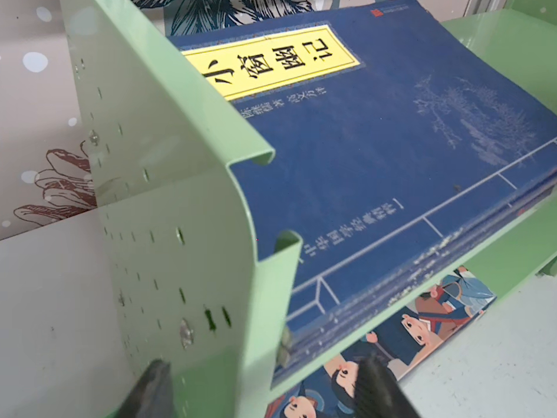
Prompt: Measure the straight-line distance from the spot at pixel (x=188, y=198) to the spot at pixel (x=346, y=179).
A: 10 inches B: 7 inches C: 4 inches D: 3 inches
Response: D: 3 inches

Prompt: Which is farther out, the spot at pixel (x=506, y=358) or the spot at pixel (x=237, y=274)?
A: the spot at pixel (x=506, y=358) B: the spot at pixel (x=237, y=274)
Response: A: the spot at pixel (x=506, y=358)

Prompt: I'd like to know the distance between the spot at pixel (x=435, y=90) and the spot at pixel (x=506, y=358).
A: 8 inches B: 15 inches
Response: B: 15 inches

Prompt: Need depth of the spot at pixel (x=188, y=198) from the camera.
A: 29 inches B: 4 inches C: 15 inches D: 8 inches
Response: B: 4 inches

Prompt: In this picture, how far from the camera is the spot at pixel (x=466, y=148)?
A: 7 inches B: 4 inches C: 11 inches
Response: A: 7 inches

Prompt: What distance separates the spot at pixel (x=237, y=274) from the spot at pixel (x=402, y=344)?
A: 14 inches B: 6 inches C: 9 inches
Response: C: 9 inches

